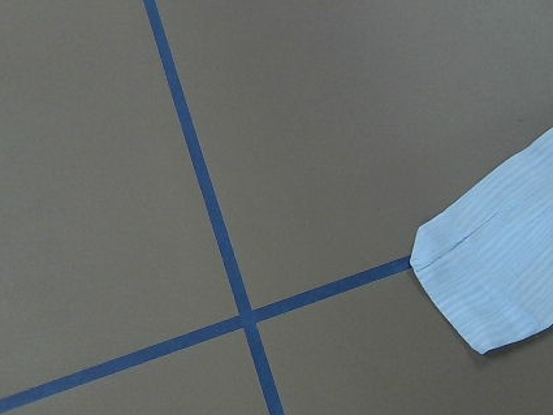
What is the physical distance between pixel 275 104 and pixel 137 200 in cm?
13.9

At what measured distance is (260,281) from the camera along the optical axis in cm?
46.1

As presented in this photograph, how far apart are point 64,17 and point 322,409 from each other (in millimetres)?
416

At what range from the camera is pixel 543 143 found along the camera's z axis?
47.1cm

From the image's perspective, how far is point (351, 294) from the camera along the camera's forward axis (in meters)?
0.448

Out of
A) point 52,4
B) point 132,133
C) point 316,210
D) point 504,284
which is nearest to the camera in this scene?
point 504,284

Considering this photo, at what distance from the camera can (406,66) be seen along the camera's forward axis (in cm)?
51.2

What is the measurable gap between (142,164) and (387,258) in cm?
21.4

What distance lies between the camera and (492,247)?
0.446m

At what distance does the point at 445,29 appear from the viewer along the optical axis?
20.52 inches

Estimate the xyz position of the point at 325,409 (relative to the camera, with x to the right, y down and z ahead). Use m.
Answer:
(0.035, 0.143, 0.421)

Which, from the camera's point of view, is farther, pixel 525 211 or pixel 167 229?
pixel 167 229

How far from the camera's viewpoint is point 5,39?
572 millimetres

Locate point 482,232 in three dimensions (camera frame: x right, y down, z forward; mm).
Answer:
(156, 19, 451)

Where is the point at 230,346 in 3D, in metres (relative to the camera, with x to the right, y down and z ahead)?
(-0.033, 0.103, 0.445)

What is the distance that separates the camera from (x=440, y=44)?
51.6 cm

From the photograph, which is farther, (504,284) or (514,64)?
(514,64)

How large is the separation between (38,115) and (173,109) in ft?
0.387

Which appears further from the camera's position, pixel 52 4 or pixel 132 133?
pixel 52 4

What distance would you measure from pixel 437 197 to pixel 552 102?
0.127 metres

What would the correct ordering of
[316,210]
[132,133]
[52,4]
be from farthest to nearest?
[52,4], [132,133], [316,210]

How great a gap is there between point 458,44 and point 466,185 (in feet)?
0.426

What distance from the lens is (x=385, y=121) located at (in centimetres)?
49.6
